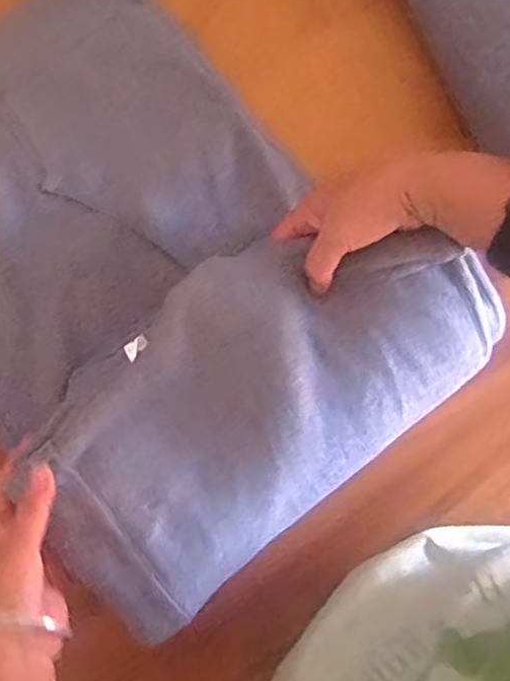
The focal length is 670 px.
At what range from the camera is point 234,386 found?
444 millimetres

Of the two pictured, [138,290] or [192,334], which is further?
[138,290]

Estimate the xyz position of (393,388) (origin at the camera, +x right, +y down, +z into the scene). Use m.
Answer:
(0.089, 0.029, 0.464)

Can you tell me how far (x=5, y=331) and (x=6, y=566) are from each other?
0.185 meters

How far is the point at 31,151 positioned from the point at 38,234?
68mm

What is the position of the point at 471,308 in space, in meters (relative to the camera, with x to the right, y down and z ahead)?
(0.143, -0.024, 0.472)

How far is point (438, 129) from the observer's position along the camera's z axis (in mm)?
554

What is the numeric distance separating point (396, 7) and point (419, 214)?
0.751ft

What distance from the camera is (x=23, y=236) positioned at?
0.504 m

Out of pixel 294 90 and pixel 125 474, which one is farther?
pixel 294 90

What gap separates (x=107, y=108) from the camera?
514mm

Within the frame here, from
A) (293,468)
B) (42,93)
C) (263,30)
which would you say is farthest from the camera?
(263,30)

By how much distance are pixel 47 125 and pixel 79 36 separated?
0.081 metres

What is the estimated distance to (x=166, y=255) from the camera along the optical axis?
1.700 ft

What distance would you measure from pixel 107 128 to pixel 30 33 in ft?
0.346

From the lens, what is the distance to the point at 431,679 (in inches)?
13.05

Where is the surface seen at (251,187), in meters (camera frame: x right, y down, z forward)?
(-0.004, -0.122, 0.518)

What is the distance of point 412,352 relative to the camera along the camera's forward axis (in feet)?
1.532

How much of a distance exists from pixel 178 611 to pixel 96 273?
9.77 inches

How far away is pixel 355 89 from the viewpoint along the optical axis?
1.852ft

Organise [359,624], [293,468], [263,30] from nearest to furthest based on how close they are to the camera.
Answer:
[359,624] → [293,468] → [263,30]

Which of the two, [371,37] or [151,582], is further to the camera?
[371,37]

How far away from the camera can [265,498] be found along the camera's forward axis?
0.447m
